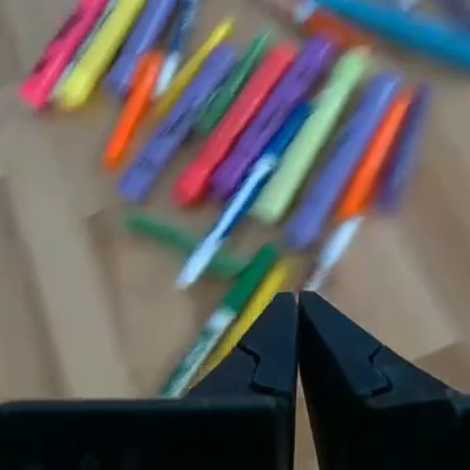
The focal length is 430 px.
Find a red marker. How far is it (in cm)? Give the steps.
Location: (192, 183)
Edges: (180, 204), (286, 44)
Size in pixels = sqrt((286 - 180)**2 + (204 - 44)**2) = 192 px
Physical size ~ 12.1 cm
Distance from the camera = focal length * physical size / size in pixels = 430 * 12.1 / 192 = 27.1 cm
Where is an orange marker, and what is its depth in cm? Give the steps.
Location: (152, 59)
Edges: (110, 169), (156, 53)
Size in pixels = sqrt((156 - 110)**2 + (169 - 53)**2) = 125 px
Physical size ~ 8.5 cm
Distance from the camera = focal length * physical size / size in pixels = 430 * 8.5 / 125 = 29.2 cm
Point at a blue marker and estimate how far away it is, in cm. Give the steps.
Location: (239, 206)
Edges: (182, 287), (307, 104)
Size in pixels = sqrt((307 - 182)**2 + (287 - 104)**2) = 222 px
Physical size ~ 13.3 cm
Distance from the camera = focal length * physical size / size in pixels = 430 * 13.3 / 222 = 25.8 cm
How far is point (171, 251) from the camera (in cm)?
26.4
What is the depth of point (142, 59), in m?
0.286
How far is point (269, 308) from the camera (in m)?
0.093
